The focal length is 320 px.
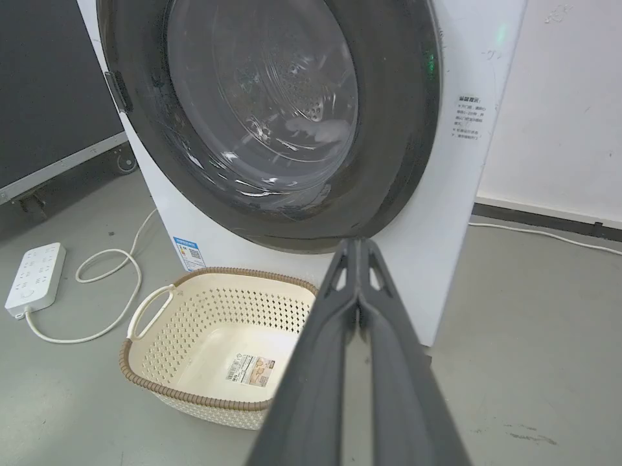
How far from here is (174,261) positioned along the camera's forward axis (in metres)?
0.91

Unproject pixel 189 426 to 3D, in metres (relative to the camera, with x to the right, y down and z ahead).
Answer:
(-0.207, 0.332, 0.564)

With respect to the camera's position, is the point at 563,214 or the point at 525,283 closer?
the point at 525,283

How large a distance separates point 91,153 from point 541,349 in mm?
1456

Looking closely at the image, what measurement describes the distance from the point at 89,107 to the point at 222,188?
2.954 feet

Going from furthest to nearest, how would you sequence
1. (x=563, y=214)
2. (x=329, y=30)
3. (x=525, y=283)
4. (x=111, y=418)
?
(x=563, y=214) → (x=525, y=283) → (x=111, y=418) → (x=329, y=30)

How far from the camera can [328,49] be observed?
38.2cm

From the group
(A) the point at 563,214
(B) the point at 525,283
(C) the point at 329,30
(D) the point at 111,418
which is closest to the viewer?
(C) the point at 329,30

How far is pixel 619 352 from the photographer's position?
1.833ft

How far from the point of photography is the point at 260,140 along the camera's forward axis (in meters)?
0.52

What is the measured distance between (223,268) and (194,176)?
187 mm

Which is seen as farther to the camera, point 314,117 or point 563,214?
point 563,214

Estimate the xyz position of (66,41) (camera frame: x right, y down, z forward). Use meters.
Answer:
(-0.739, -0.582, 1.005)

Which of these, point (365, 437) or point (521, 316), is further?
point (521, 316)

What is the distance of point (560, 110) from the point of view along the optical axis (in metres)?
0.70

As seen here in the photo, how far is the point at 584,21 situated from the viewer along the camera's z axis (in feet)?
1.94

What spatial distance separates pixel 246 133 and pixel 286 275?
282mm

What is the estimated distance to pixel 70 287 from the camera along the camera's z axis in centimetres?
87.0

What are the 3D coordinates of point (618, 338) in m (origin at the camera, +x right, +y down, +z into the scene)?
(0.650, 0.225, 0.581)

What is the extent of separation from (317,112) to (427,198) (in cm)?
19.4

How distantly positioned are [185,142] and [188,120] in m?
0.03

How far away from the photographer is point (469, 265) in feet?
2.60

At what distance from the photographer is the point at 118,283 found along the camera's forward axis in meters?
0.86
